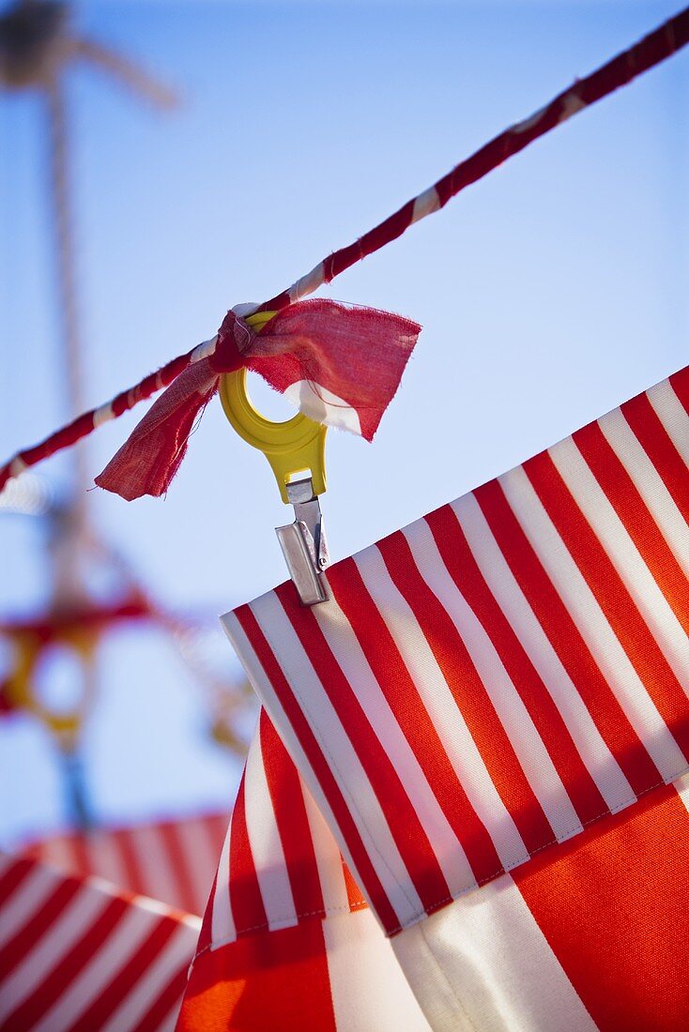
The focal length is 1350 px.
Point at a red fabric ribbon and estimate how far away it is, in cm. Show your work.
Position in the image: (291, 361)
Endpoints: (96, 478), (415, 324)
Apparent size = sqrt((415 - 96)^2 + (478 - 324)^2) = 354 px
True size ≈ 10.5 cm
Depth = focal length * true size / apparent size = 1350 * 10.5 / 354 = 40.0 cm
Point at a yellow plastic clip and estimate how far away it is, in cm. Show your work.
Position in the image: (290, 477)
Endpoints: (249, 316), (323, 600)
Apparent size = sqrt((323 - 249)^2 + (600 - 316)^2) = 293 px
True size ≈ 8.7 cm
Depth = focal length * true size / apparent size = 1350 * 8.7 / 293 = 40.1 cm
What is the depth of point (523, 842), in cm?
38.6
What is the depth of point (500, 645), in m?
0.403
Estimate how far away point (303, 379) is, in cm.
39.8
